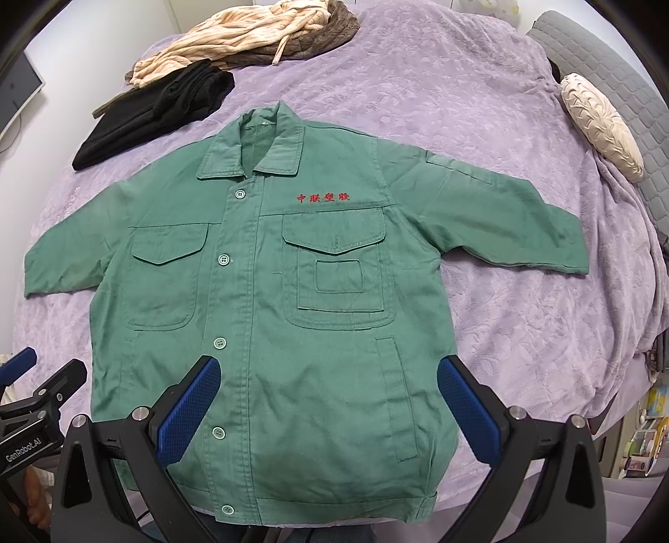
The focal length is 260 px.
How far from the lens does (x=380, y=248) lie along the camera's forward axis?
32.4cm

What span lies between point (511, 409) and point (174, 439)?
0.118m

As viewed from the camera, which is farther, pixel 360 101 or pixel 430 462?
pixel 360 101

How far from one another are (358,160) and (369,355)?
0.935 feet

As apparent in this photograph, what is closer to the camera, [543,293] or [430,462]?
[430,462]

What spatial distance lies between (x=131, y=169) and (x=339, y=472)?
631 mm

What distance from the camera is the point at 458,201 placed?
0.345m

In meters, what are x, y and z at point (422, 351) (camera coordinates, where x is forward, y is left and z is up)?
(0.276, -0.108, -0.077)

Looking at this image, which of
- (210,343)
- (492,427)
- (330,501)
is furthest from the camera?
(210,343)

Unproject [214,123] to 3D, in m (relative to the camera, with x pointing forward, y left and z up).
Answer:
(0.415, 0.232, 0.329)

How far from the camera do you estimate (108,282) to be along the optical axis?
0.967 feet

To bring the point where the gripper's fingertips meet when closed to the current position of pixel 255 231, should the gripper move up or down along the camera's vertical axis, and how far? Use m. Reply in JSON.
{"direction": "up", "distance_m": 0.109}

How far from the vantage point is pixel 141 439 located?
53 millimetres

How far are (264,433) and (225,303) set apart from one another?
0.162 metres

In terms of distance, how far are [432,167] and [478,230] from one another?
0.420 feet

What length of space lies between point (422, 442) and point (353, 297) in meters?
0.188

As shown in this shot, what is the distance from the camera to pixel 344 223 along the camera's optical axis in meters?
0.336

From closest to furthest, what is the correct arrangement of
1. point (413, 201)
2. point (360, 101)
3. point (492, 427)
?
point (492, 427), point (413, 201), point (360, 101)

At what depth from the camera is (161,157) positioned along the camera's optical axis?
370mm

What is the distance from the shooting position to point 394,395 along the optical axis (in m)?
0.253

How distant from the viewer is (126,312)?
29.2 cm

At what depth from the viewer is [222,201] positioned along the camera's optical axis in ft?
1.148

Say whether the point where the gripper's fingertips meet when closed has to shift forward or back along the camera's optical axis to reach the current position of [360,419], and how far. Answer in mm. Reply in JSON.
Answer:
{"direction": "forward", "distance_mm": 111}

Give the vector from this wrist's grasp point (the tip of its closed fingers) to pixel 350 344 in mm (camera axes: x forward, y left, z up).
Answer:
(153, -23, -31)

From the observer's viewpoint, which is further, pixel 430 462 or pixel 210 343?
pixel 210 343

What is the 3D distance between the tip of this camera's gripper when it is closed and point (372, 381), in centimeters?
15.4

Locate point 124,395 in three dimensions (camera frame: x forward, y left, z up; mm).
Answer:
(247, 280, -152)
